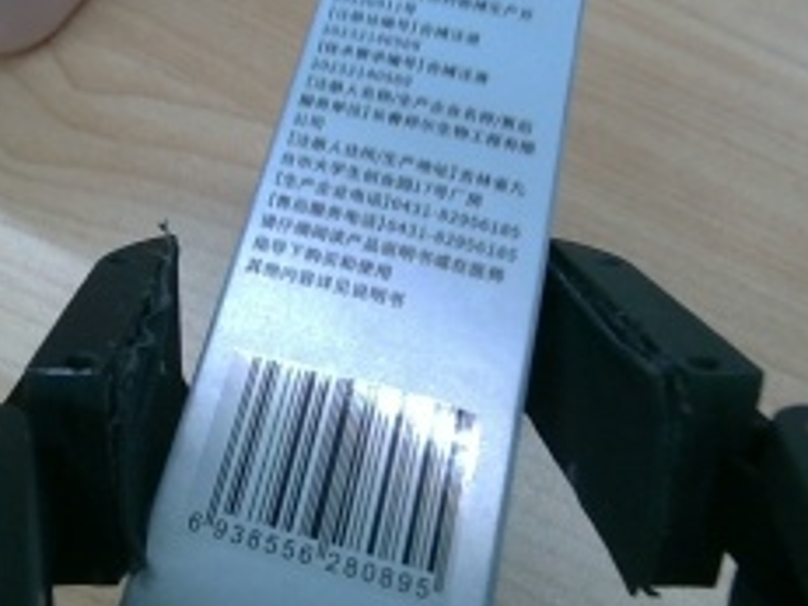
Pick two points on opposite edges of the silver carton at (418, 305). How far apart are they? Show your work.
True size ≈ 3.4 cm
Edge pixels: (229, 273), (536, 326)
Size in the image = √((536 − 229)² + (326 − 273)²) = 312 px
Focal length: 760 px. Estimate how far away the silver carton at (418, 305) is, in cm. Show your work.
Depth = focal length × true size ÷ size in the image = 760 × 3.4 ÷ 312 = 8.3 cm
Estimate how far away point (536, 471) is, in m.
0.159
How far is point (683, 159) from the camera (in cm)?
18.9
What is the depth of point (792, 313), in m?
0.172
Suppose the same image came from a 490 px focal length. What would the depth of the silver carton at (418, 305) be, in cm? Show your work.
Depth = focal length × true size ÷ size in the image = 490 × 3.4 ÷ 312 = 5.3 cm
